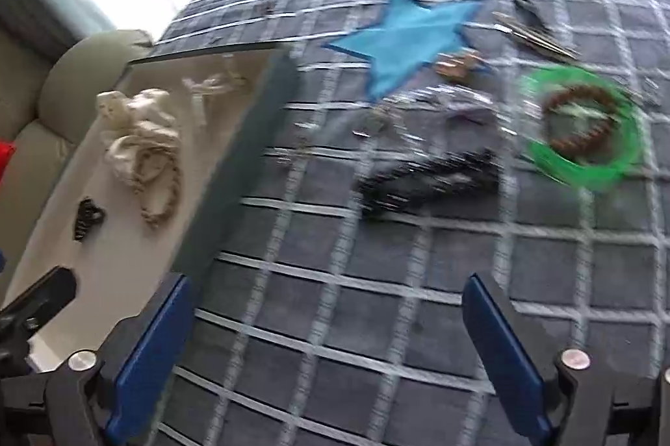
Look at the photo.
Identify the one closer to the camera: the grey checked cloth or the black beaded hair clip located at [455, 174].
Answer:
The grey checked cloth
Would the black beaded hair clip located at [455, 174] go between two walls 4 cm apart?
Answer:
Yes
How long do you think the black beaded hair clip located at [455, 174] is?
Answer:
7.8 cm
